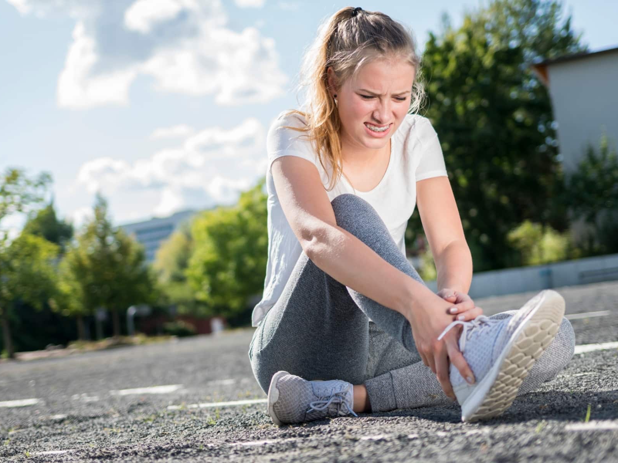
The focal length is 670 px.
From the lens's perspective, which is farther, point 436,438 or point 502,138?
point 502,138

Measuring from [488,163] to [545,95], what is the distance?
174 inches

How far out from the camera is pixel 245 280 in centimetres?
4125

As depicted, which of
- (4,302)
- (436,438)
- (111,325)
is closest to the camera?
(436,438)

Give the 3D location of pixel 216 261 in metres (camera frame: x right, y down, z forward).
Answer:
(-5.90, 1.90, 42.40)

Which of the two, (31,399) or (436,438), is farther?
(31,399)

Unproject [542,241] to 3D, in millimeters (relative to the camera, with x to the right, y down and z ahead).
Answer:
(6433, 282, 18224)

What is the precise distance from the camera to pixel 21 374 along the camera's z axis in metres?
10.2

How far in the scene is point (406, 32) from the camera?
208 cm

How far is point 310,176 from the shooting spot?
198 centimetres

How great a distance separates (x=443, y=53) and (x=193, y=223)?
95.4 ft

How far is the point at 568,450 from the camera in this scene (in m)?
1.23

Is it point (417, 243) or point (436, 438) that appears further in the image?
point (417, 243)

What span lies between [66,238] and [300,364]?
167 feet

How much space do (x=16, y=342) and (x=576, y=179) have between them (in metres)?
24.6

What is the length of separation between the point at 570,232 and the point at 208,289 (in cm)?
2770

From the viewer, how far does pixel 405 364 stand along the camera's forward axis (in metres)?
2.22

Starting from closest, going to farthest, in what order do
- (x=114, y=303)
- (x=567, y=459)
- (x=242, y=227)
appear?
(x=567, y=459) < (x=114, y=303) < (x=242, y=227)

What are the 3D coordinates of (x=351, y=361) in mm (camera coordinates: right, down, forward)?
(136, 419, 2139)

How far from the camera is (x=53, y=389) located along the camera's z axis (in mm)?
5895

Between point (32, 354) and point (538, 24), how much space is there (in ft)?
89.4

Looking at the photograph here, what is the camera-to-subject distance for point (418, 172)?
2331 mm

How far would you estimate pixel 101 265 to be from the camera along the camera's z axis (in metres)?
28.4
